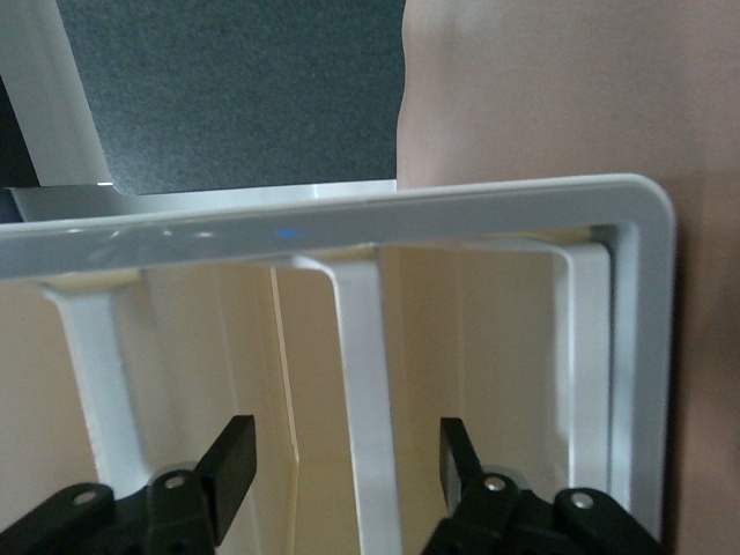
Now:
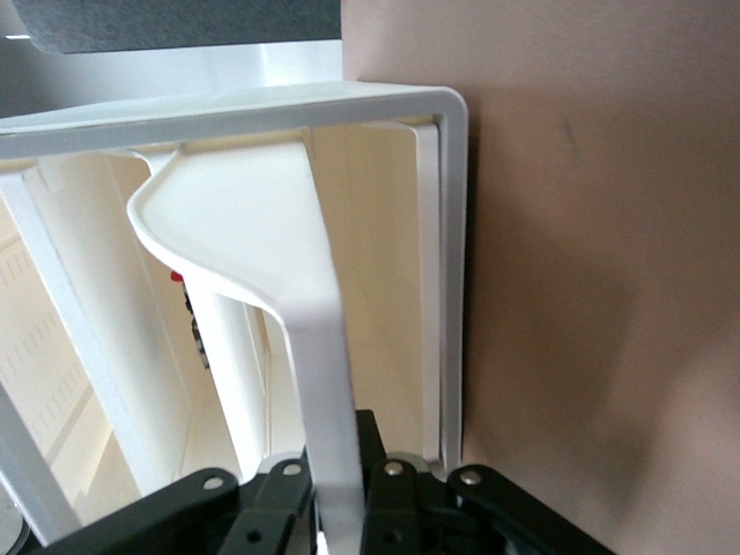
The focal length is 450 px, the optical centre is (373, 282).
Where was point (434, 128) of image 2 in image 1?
[600, 250]
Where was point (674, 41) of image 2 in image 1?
out of view
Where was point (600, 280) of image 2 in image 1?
out of view
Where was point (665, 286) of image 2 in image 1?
out of view
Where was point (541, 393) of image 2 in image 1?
out of view
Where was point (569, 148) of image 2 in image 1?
out of view
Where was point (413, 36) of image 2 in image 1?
[509, 133]
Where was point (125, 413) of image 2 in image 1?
out of view
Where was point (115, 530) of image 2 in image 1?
on the gripper
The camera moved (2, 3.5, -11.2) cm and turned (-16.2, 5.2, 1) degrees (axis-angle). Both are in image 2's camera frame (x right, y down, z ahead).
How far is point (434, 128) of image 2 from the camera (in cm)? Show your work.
Match in image 1: (600, 250)
Lens distortion: small
Corrected for the turn = (600, 250) rotated by (16.2, -5.2, -1) degrees = (561, 116)
Shift in x = 561 - 434 = 127 px
Pixels from centre = 561 - 373 = 188 px
Depth = (focal length × move right - pixels from centre × move ahead) / shift = (450 × 2 - 188 × (-11.2)) / 127 = (900 - (-2105.6)) / 127 = 3005.6 / 127 = 23.7 cm
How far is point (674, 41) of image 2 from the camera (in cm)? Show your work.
Match in image 1: out of view, so can't triangulate
Depth by eye ≈ 11.5 cm
